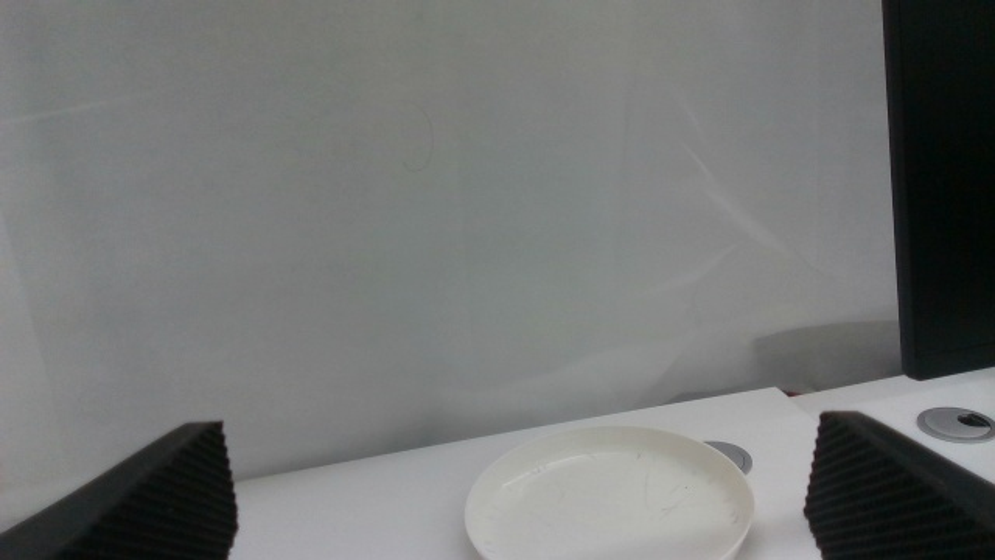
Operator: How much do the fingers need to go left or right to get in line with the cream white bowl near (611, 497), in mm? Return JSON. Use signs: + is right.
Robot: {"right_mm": 75}
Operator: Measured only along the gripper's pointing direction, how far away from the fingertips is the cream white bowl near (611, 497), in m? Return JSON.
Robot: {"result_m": 0.314}
